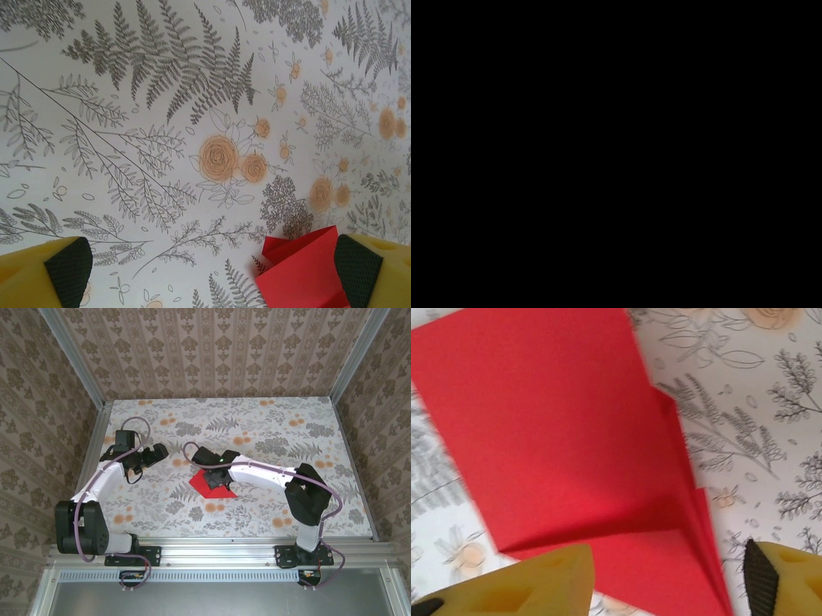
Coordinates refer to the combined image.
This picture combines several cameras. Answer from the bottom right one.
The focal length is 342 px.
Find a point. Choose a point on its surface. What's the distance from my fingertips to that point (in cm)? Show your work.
Where the fingertips would meet: at (671, 557), depth ≈ 9.3 cm
Point: at (721, 615), depth ≈ 16.6 cm
Ahead = object depth − fingertip depth = 16.6 − 9.3 = 7.3 cm
Right of the fingertips ≈ 2.6 cm
Down from the fingertips ≈ 5.6 cm
Straight-line distance = √(ahead² + right² + down²) = √(7.3² + 2.6² + 5.6²) = 9.6 cm
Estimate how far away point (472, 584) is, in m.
0.068
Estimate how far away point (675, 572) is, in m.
0.154
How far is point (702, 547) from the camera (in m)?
0.153
